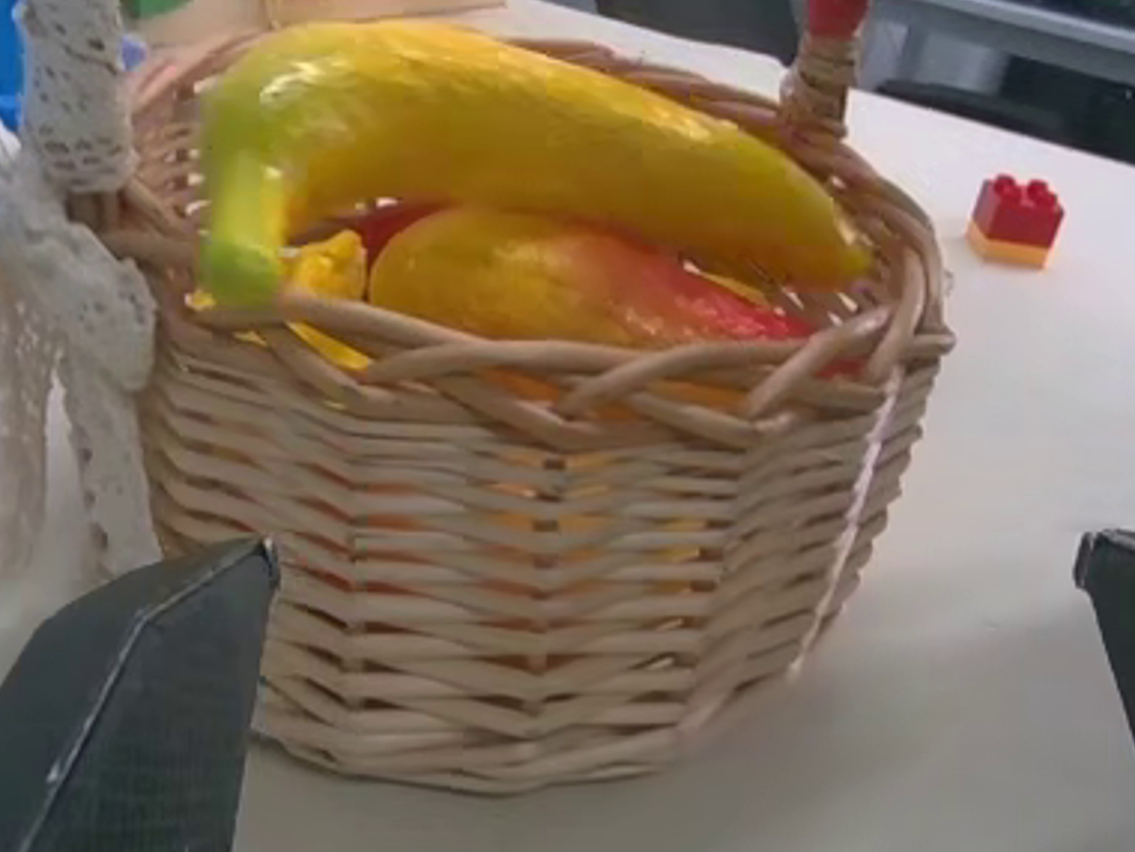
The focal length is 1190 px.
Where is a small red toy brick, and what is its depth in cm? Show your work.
Pixel: (1014, 216)
Edge pixels: (971, 209), (1058, 231)
Apparent size = √((1058 − 971)² + (231 − 209)²) = 90 px
True size ≈ 4.1 cm
Depth = focal length × true size ÷ apparent size = 1190 × 4.1 ÷ 90 = 54.2 cm
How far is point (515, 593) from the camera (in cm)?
20.2
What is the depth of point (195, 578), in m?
0.086
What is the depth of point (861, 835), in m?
0.249
